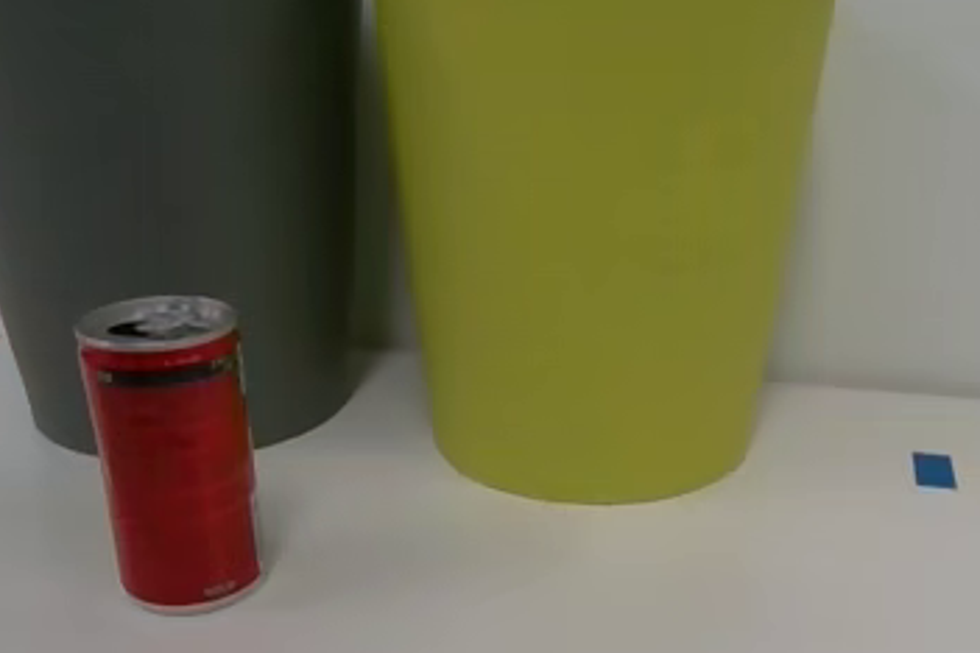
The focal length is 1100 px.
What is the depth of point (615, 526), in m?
0.472
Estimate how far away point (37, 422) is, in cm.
53.5
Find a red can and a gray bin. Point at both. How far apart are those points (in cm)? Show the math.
Red can: at (166, 400), depth ≈ 36.2 cm
Gray bin: at (87, 115), depth ≈ 43.0 cm
Gap in the image plane ≈ 13.1 cm
Depth gap = 43.0 − 36.2 = 6.8 cm
Distance = √(gap in the image plane² + depth gap²) = √(13.1² + 6.8²) = 14.8 cm
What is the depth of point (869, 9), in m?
0.545
